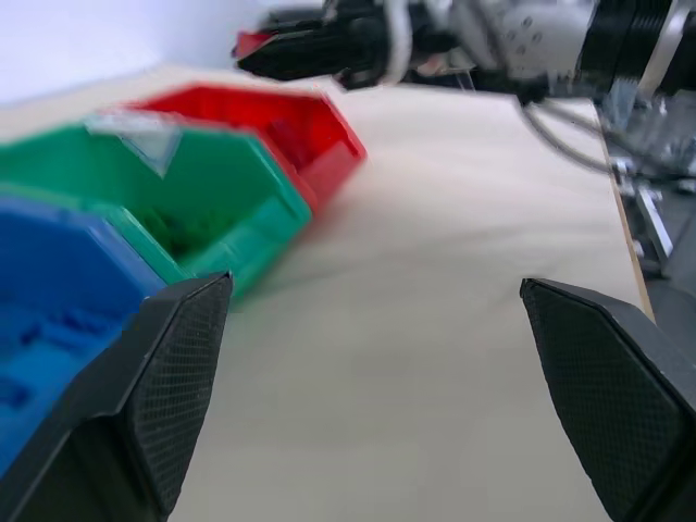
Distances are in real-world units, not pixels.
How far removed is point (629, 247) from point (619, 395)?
0.301 meters

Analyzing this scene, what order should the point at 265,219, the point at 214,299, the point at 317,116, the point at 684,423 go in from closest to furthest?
the point at 684,423
the point at 214,299
the point at 265,219
the point at 317,116

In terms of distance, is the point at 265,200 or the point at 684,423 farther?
the point at 265,200

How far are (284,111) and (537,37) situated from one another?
21.8 cm

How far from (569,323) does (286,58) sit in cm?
27.1

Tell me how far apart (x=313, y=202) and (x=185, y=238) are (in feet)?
0.308

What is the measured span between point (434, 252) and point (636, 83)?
17.3 cm

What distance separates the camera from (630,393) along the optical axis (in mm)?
64

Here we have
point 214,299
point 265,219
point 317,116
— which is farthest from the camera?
point 317,116

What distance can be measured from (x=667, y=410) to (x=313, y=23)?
0.301 meters

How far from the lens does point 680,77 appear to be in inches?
10.43

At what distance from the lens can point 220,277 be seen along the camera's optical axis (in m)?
0.094

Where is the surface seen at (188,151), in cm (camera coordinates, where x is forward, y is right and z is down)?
(28.4, -10.5, -7.4)

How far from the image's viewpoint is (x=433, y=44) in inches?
11.67

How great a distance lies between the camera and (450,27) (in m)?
0.292

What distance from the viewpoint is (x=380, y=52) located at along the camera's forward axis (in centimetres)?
28.7

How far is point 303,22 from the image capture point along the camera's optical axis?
0.958 feet

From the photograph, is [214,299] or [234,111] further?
[234,111]

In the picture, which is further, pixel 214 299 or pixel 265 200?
pixel 265 200

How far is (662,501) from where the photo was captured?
59 mm

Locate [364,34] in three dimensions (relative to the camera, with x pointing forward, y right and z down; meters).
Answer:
(0.280, 0.012, -0.150)

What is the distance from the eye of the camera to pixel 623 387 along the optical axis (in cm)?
6.6

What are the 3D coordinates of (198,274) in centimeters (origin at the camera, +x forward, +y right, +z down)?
(20.1, -7.0, 0.6)
